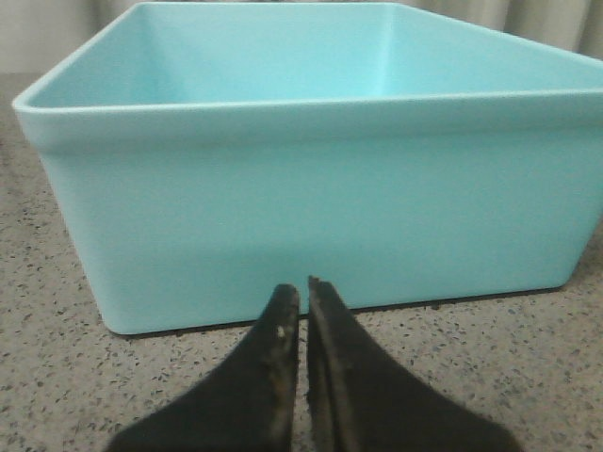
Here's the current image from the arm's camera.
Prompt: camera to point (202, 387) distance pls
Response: 64 millimeters

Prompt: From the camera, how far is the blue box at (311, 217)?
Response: 178 millimeters

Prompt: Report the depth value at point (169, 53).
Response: 414 millimeters

